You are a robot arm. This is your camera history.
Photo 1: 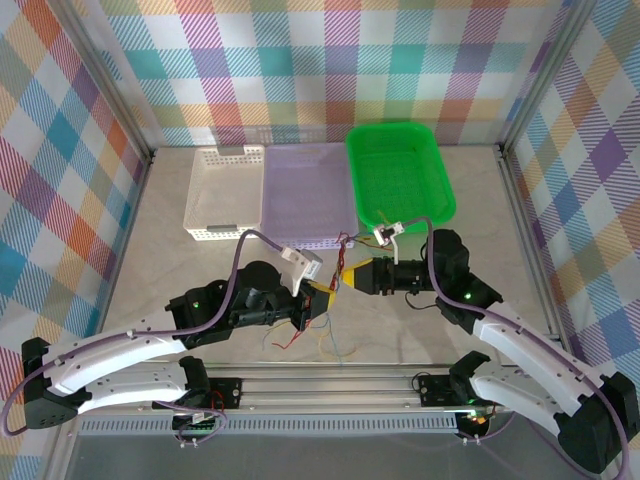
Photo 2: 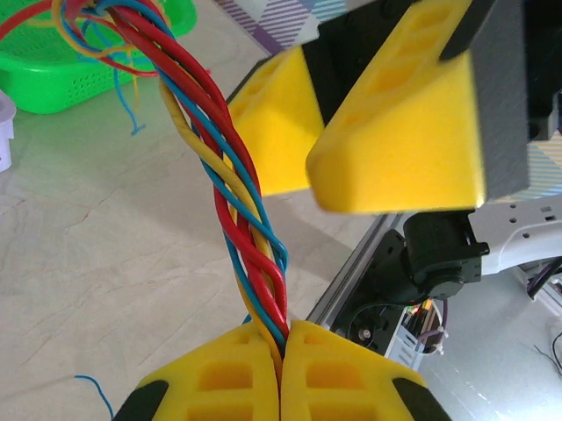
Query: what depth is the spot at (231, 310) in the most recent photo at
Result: Around 35.5 centimeters
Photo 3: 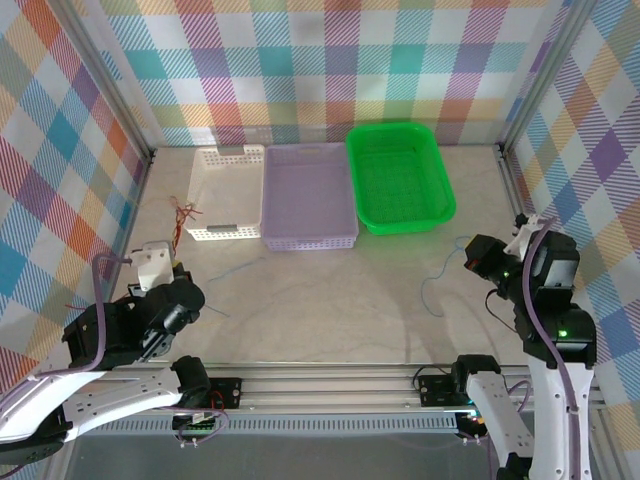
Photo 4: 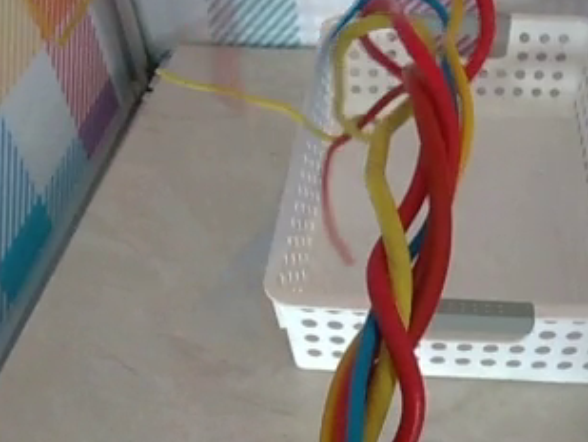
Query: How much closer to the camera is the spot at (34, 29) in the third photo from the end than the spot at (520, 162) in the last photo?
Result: 16.1 centimeters
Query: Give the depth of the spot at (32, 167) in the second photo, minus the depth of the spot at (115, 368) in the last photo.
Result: -14.4 centimeters
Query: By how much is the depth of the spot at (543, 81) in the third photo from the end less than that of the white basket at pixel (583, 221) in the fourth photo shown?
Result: 42.1 centimeters
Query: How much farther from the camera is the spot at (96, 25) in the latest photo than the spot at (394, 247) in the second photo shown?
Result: 21.6 centimeters
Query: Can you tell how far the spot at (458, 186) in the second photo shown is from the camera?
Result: Around 7.5 centimeters
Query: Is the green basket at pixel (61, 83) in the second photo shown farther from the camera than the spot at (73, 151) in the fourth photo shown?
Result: No
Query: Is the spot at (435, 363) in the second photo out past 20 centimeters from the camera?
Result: Yes
